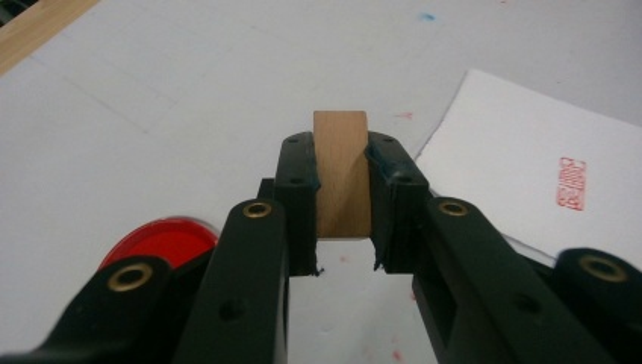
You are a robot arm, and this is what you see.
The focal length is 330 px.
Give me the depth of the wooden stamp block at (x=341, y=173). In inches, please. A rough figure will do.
4
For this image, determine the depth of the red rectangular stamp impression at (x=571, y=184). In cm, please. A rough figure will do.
19
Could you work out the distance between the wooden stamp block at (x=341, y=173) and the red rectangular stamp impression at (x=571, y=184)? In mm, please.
160
